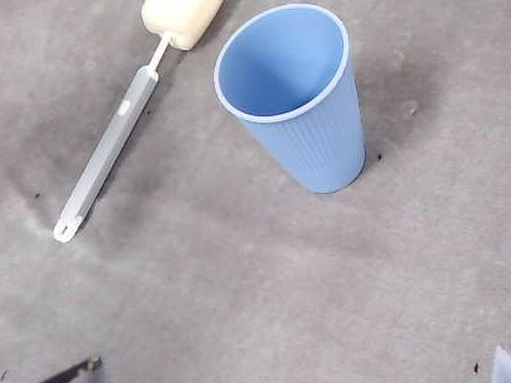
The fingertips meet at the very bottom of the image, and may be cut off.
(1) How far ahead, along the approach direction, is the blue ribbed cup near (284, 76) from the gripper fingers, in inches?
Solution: 11.4 in
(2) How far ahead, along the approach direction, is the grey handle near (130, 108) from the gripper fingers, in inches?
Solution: 15.2 in
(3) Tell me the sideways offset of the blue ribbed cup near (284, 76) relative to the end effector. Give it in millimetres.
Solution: 14 mm to the left
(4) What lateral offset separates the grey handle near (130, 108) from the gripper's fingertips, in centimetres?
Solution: 15.0 cm to the left
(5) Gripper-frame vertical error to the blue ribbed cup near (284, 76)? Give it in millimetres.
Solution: 52 mm up
